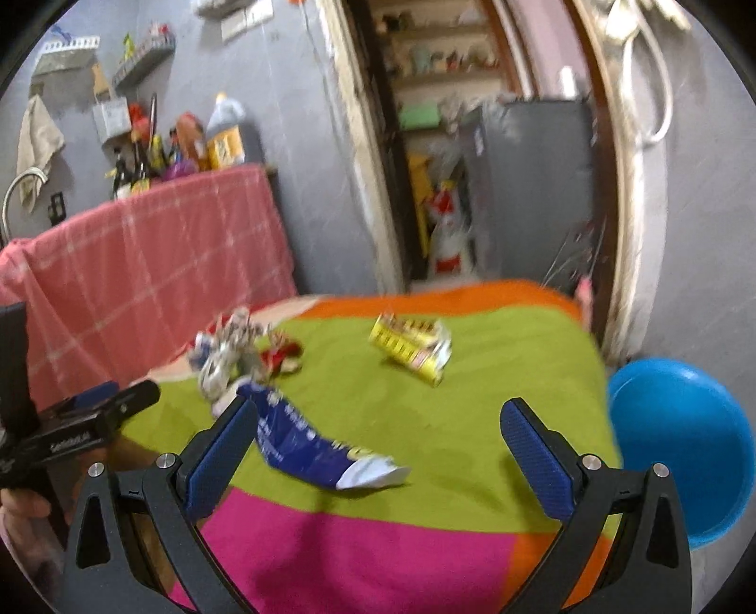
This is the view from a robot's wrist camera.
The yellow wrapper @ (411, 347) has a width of six centimetres.
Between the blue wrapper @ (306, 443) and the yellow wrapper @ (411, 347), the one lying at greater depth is the yellow wrapper.
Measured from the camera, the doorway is one hundred forty-seven centimetres away.
